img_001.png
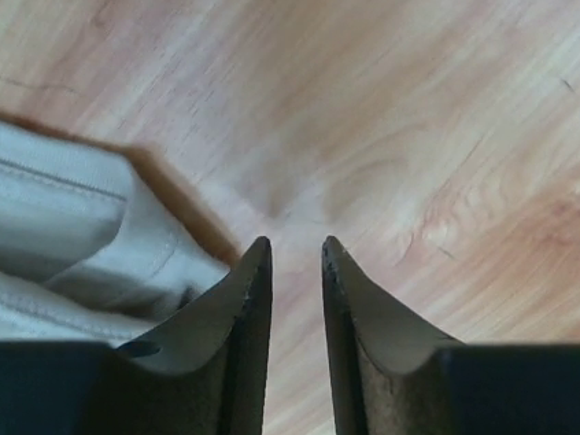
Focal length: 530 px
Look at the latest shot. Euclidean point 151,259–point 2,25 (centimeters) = 7.3
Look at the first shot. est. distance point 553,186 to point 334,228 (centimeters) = 6.2
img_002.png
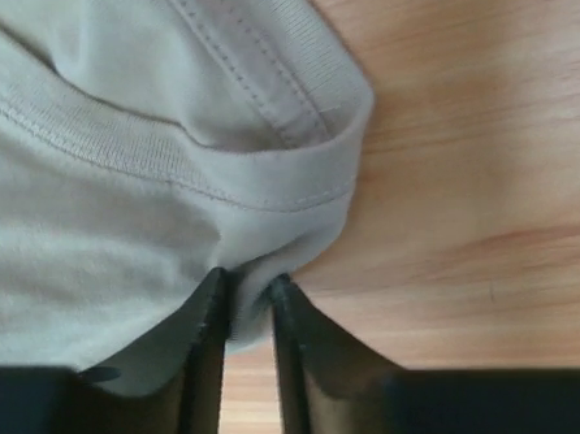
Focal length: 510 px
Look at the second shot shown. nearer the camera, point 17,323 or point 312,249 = point 312,249
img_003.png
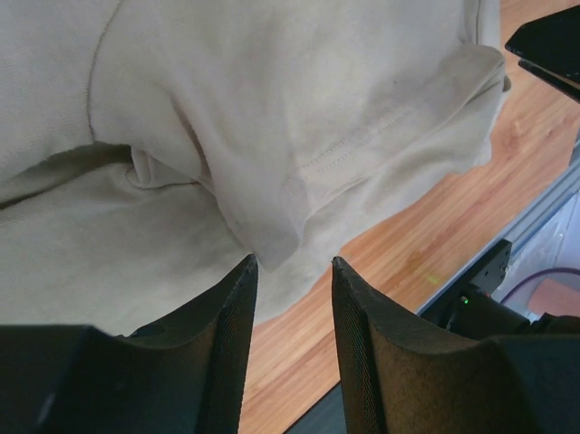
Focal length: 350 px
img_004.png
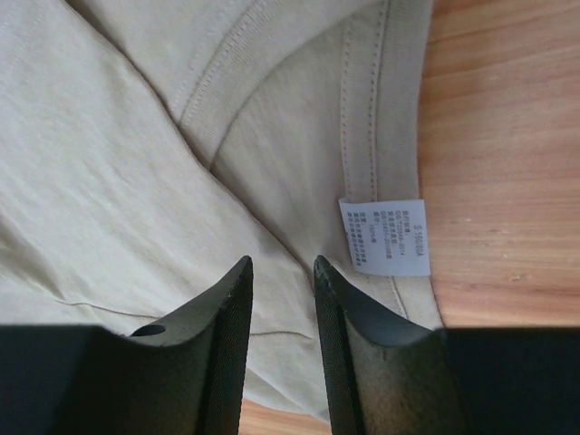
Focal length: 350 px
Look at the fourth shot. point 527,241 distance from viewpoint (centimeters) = 12.1
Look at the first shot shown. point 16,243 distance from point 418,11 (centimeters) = 13.2
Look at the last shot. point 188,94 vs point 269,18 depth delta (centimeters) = 2.4
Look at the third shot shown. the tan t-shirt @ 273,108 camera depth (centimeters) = 14.7
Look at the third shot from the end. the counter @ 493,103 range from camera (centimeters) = 10.9
